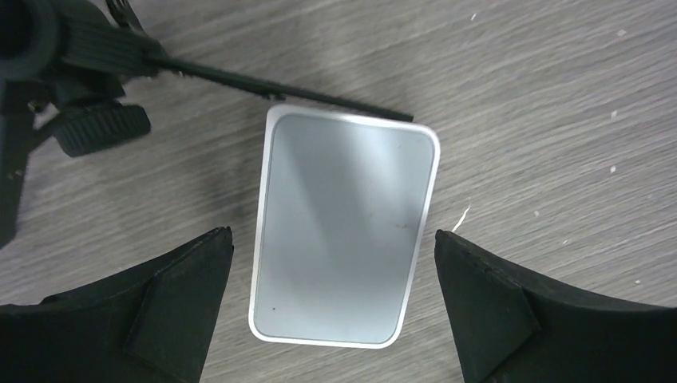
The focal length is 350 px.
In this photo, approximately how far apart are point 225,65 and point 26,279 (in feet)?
0.45

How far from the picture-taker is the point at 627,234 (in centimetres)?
18.1

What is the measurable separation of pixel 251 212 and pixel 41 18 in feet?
0.34

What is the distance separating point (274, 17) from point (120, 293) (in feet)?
0.38

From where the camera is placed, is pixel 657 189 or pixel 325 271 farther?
pixel 657 189

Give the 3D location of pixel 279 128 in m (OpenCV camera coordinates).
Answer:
(-0.022, -0.024, 0.129)

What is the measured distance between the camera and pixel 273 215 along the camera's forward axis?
138 millimetres

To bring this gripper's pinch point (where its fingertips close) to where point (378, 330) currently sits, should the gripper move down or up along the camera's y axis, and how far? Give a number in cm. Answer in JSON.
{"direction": "down", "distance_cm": 4.5}

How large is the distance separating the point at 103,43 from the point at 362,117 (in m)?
0.08

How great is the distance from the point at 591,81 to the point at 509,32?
4.7 centimetres

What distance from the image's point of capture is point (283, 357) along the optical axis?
7.20 inches

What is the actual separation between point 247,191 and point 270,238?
29 mm

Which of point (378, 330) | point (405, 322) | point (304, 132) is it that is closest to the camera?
point (304, 132)

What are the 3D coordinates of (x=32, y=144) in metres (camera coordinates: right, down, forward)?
(-0.101, -0.016, 0.113)

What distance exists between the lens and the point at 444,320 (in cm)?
18.6

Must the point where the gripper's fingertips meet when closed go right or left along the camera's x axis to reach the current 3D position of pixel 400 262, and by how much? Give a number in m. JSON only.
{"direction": "right", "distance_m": 0.029}

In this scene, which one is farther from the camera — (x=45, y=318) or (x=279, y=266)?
(x=279, y=266)

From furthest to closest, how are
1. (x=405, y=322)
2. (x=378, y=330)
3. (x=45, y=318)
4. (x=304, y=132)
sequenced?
(x=405, y=322)
(x=378, y=330)
(x=304, y=132)
(x=45, y=318)

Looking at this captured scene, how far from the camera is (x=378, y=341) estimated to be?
15.9 cm

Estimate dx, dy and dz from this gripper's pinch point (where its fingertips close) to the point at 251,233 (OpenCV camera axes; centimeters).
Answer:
(-3.8, 0.1, 1.4)

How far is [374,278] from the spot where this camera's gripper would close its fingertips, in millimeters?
27

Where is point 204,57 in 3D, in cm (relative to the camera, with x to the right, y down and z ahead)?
(-5.5, -5.6, 14.1)

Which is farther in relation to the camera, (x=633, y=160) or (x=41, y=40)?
(x=633, y=160)

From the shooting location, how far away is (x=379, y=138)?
13.3 cm

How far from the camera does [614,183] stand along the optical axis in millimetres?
172

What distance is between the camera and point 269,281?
0.14 m

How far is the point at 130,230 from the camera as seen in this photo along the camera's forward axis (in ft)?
0.52
